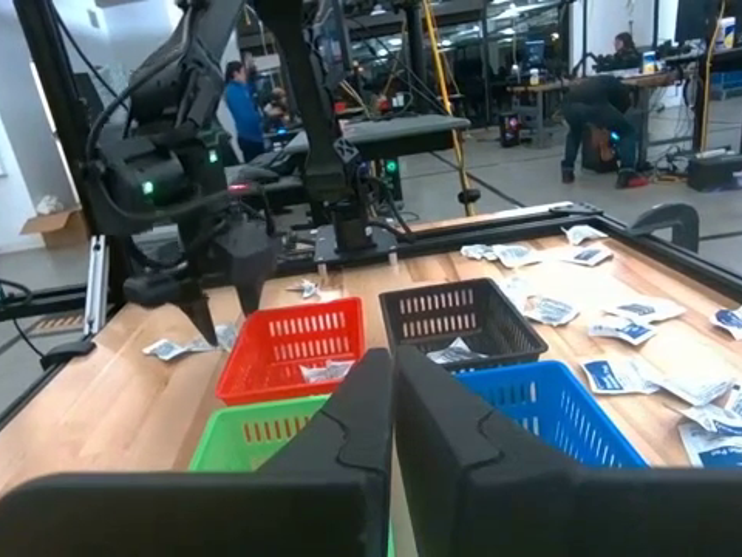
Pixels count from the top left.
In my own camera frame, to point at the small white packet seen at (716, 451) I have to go down.
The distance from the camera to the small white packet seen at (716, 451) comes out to 31.1 cm.
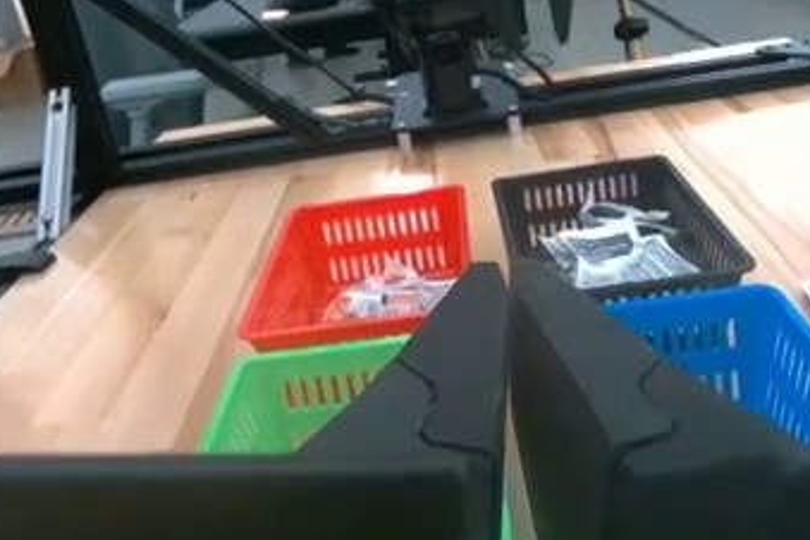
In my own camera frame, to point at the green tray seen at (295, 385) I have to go down.
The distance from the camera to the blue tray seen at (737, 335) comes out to 33.1 cm.
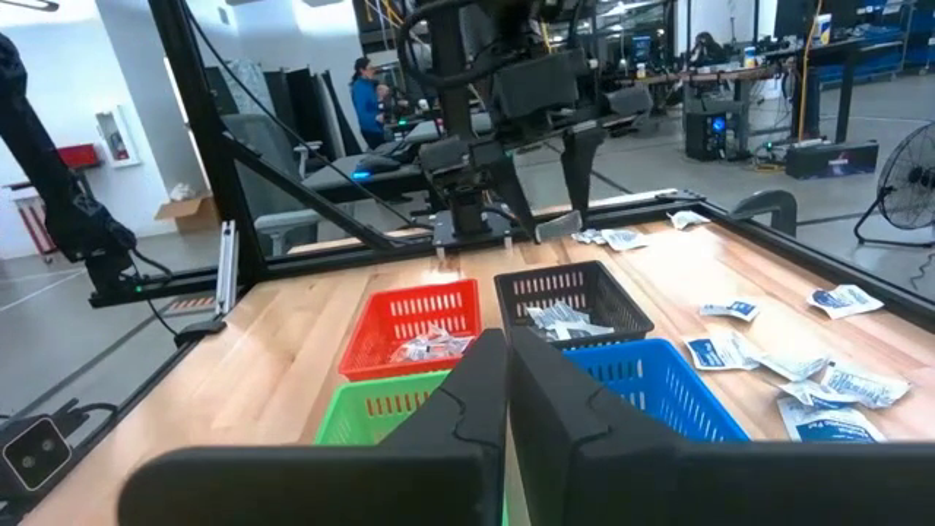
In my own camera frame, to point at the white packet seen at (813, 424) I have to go down.
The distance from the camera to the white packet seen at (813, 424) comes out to 30.8 cm.
